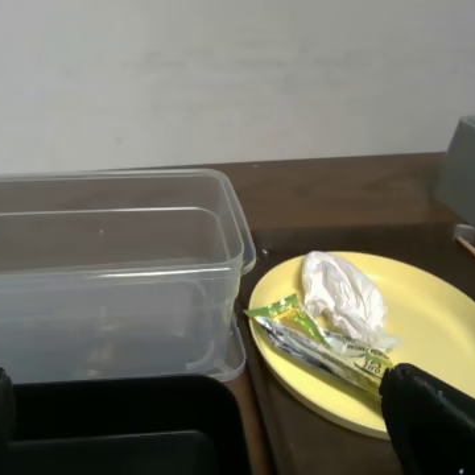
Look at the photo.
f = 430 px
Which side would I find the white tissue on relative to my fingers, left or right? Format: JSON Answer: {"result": "right"}
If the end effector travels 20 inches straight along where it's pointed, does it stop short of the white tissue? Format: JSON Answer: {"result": false}
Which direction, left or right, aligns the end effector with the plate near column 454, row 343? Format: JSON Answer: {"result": "right"}
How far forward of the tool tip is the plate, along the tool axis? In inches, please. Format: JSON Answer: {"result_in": 7.3}
